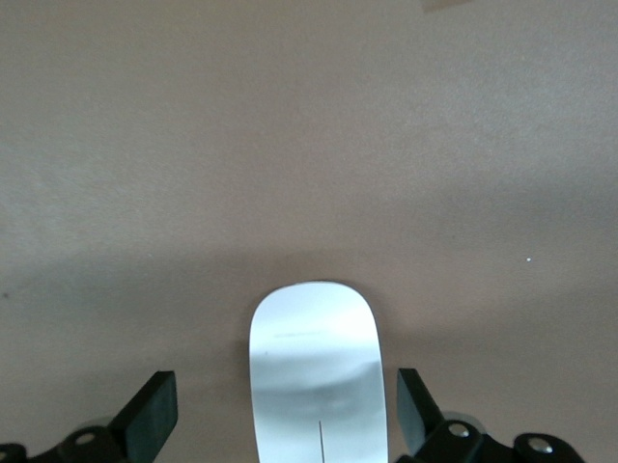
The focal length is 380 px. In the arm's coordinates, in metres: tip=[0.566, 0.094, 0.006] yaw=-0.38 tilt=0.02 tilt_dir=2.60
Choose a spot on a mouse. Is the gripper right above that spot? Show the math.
Mouse: pixel (315, 358)
Spot straight below the gripper: (289, 372)
Gap right in the image: about 0.013 m
Gap up in the image: about 0.006 m
Image right, in the arm's axes = (cos(yaw), sin(yaw)) = (cos(-0.38), sin(-0.38)) = (0.929, -0.371)
Image up, in the arm's axes = (-sin(yaw), cos(yaw)) = (0.371, 0.929)
Move = gap right * image right + gap up * image up = 0.013 * (0.929, -0.371) + 0.006 * (0.371, 0.929) = (0.014, 0.001) m
Target = tip + move = (0.566, 0.094) + (0.014, 0.001) = (0.580, 0.095) m
Distance to move = sqrt(0.014^2 + 0.001^2) = 0.014 m
Lined up (within 0.02 m)? 0.014 < 0.02, so yes
